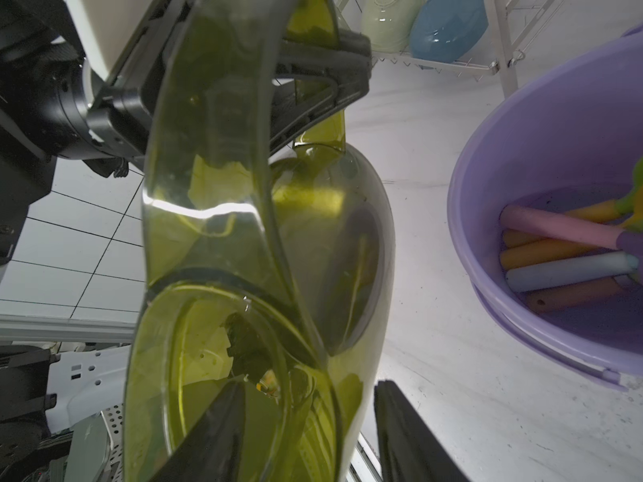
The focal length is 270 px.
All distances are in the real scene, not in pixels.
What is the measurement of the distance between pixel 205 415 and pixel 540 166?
0.358 meters

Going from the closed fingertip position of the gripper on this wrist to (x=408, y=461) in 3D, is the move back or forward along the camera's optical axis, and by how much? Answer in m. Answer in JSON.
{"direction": "back", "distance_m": 0.028}

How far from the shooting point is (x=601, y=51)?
0.201 meters

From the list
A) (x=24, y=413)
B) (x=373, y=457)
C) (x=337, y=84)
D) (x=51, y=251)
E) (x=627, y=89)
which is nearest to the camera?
(x=337, y=84)

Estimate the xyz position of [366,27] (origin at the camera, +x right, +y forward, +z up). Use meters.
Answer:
(0.080, 0.489, 0.359)

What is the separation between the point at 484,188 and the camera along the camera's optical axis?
26.7cm

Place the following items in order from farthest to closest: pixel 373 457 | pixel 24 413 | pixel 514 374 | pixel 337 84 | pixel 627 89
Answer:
pixel 373 457, pixel 514 374, pixel 24 413, pixel 627 89, pixel 337 84

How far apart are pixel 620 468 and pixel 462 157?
30.6cm

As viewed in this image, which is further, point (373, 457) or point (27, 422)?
point (373, 457)

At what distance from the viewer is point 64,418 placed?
261mm

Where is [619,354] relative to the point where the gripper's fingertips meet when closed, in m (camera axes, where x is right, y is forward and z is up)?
(0.172, 0.065, -0.009)

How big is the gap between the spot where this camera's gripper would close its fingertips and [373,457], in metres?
0.376

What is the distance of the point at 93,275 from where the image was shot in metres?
0.543

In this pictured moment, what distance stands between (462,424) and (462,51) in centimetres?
47.3

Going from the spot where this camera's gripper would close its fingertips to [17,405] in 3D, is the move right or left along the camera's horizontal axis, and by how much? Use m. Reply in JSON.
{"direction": "left", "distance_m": 0.272}

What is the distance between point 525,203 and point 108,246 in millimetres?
706

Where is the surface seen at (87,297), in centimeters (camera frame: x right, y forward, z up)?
(-50.7, 56.0, -11.3)

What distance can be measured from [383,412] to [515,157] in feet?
0.912

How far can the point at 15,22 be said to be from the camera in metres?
0.114

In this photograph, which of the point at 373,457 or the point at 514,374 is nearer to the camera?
the point at 514,374

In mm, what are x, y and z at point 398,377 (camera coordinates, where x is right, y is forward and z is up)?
(108, 390, -182)

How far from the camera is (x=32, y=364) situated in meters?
0.237

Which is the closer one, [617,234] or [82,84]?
[82,84]

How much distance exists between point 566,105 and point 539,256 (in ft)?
0.470

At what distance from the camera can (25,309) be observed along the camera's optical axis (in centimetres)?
50.3

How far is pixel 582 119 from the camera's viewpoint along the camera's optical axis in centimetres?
24.2

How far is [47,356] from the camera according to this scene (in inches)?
9.75
